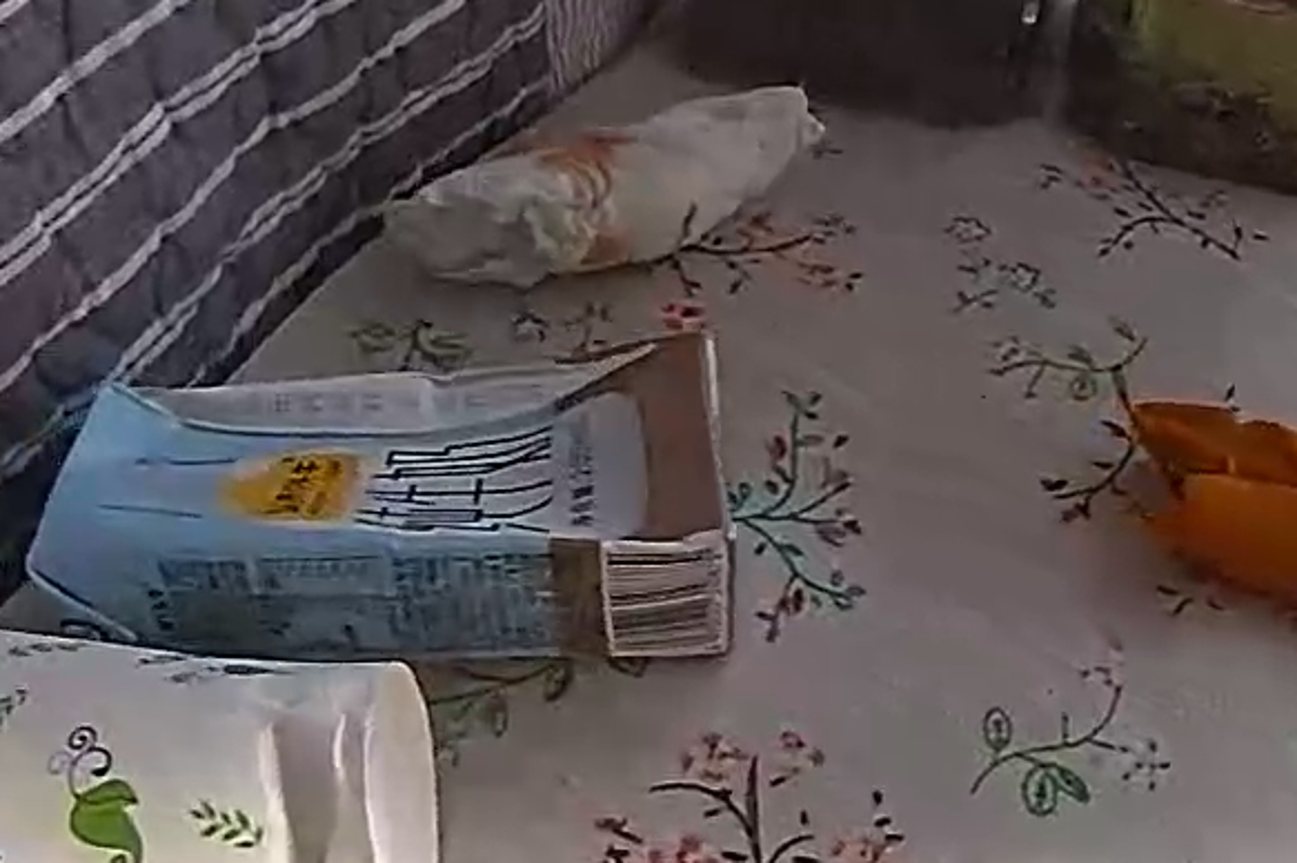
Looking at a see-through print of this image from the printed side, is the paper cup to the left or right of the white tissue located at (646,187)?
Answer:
left
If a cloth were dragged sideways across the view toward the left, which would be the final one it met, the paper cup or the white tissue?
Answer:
the paper cup
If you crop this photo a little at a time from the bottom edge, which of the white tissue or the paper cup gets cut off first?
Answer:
the paper cup
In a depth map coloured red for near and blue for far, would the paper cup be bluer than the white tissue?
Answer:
no
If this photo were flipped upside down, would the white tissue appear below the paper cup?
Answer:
yes
